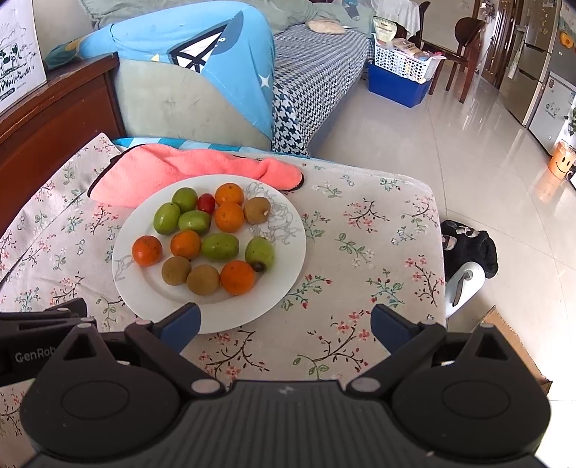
checking depth order, the surface at (446, 342) or the surface at (319, 305) nearer the camera? Return JSON. -> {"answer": "surface at (446, 342)"}
Could you tell me how far apart the surface at (368, 124) and the surface at (413, 162) really are? (in cm) Return JSON. -> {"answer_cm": 33.8}
Distance between the surface at (479, 189) and the surface at (319, 305) please
(in cm) Return JSON. -> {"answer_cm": 110.9}
What depth would a depth sensor at the camera report for the surface at (479, 189)? (in cm) Return JSON. -> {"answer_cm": 95.9}
What is the true 3D distance from the surface at (446, 342) to the surface at (247, 295)? (in cm) Return JSON. -> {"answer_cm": 18.1}
Does the surface at (338, 29) appear deeper in the image than the surface at (247, 295)? Return JSON. -> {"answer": true}
